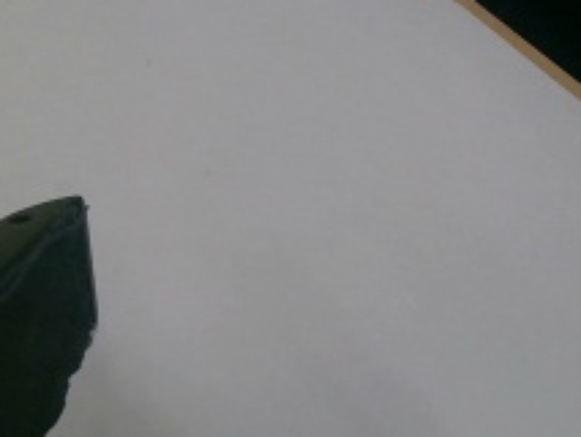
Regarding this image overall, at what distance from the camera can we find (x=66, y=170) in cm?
18.4

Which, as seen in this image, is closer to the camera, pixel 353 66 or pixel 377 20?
pixel 353 66

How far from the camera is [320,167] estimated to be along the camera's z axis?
238 mm

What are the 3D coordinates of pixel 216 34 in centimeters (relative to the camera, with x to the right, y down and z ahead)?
(-3.4, -8.6, 27.3)

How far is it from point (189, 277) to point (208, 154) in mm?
56

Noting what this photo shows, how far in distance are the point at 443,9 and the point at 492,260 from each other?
242 millimetres

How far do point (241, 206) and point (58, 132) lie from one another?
0.07 metres

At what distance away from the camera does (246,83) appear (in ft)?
0.84

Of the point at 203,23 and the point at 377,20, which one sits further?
the point at 377,20

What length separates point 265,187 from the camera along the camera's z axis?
21.7 centimetres

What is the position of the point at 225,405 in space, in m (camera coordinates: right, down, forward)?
(-0.017, 0.048, 0.155)

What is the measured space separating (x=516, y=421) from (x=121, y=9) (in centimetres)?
22.3

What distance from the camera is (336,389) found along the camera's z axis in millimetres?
172

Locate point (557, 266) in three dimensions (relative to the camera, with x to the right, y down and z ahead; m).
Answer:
(0.118, 0.021, 0.261)

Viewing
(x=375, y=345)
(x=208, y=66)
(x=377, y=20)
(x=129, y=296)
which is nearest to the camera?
(x=129, y=296)

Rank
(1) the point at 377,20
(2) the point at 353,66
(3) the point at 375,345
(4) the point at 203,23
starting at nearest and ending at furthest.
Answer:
(3) the point at 375,345
(4) the point at 203,23
(2) the point at 353,66
(1) the point at 377,20

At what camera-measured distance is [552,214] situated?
28.9 cm

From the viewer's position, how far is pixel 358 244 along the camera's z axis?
217 mm

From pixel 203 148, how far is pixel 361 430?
4.35 inches

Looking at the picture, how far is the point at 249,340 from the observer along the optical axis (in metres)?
0.17

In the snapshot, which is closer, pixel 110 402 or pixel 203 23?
pixel 110 402

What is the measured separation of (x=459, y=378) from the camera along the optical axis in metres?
0.19

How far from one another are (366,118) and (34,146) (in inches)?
5.90
